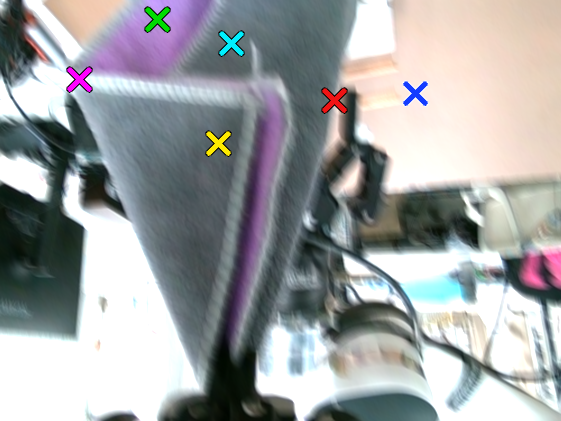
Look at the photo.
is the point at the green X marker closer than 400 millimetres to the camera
Yes
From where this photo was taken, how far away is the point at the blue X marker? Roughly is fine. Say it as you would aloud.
Eight hundred six millimetres
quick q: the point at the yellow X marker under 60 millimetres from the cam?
No
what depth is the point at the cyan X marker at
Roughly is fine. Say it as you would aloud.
One hundred seventy-one millimetres
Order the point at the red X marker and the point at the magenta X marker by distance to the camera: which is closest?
The point at the magenta X marker
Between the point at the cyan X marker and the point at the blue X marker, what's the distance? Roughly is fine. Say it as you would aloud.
Seven hundred six millimetres
